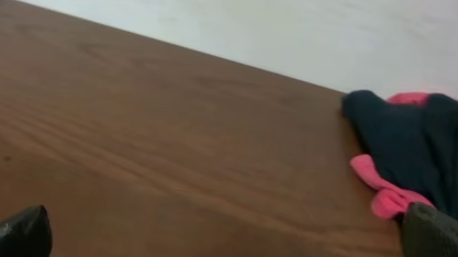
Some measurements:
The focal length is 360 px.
> How far is the navy cloth at pixel [449, 148] from where the fingertips are?
approx. 0.428 metres
